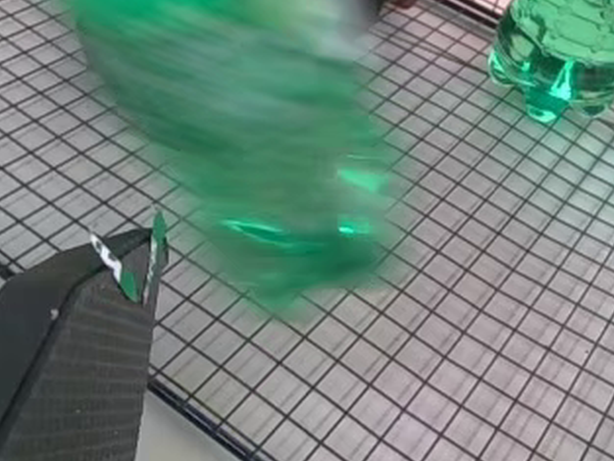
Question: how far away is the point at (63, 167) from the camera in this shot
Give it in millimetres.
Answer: 290 millimetres

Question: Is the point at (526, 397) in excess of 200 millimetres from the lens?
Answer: Yes

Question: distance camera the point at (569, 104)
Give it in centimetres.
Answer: 34.5 centimetres

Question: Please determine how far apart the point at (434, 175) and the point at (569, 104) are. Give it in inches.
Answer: 3.1 inches

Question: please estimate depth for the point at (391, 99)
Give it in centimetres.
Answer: 35.5 centimetres

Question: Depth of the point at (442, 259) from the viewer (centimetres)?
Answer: 29.1 centimetres

